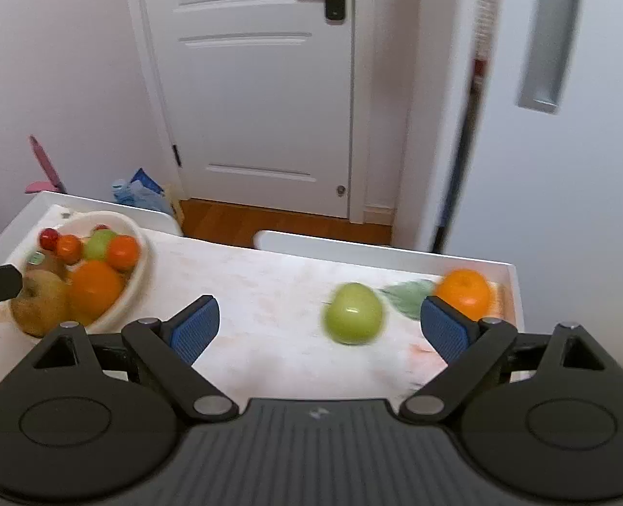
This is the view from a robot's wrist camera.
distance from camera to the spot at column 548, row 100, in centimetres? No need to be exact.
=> 27
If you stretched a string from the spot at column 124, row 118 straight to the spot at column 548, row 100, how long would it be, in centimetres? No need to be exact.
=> 133
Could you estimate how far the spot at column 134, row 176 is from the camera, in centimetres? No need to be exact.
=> 129
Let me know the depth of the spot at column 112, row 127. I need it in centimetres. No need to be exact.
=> 110
